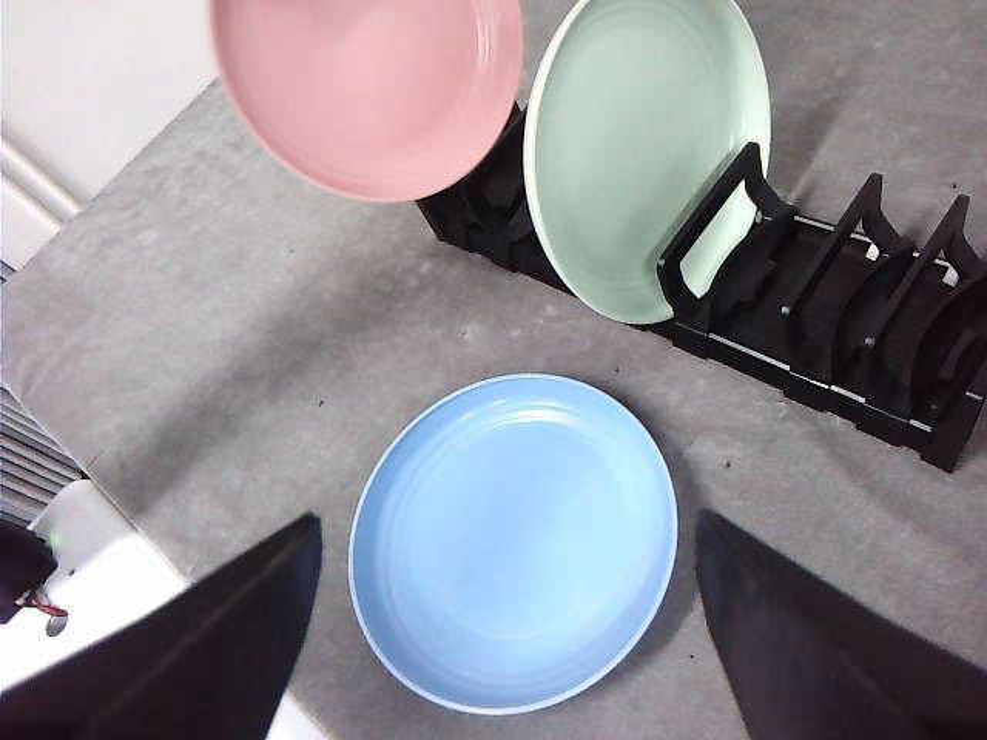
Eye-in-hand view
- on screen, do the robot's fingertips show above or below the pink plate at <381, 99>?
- below
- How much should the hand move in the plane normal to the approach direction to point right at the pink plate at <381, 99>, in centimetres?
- left 8 centimetres and up 7 centimetres
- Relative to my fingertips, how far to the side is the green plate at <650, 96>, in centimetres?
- right 9 centimetres
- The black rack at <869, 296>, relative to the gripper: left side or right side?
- right
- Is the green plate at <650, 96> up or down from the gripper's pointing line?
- up
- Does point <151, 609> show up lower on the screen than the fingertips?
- yes
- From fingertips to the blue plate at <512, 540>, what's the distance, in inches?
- about 12 inches
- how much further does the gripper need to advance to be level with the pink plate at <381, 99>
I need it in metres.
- about 0.35 metres
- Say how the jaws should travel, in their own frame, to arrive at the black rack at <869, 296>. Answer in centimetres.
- right 21 centimetres, down 4 centimetres and forward 29 centimetres
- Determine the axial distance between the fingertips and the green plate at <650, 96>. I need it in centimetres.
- about 34 centimetres
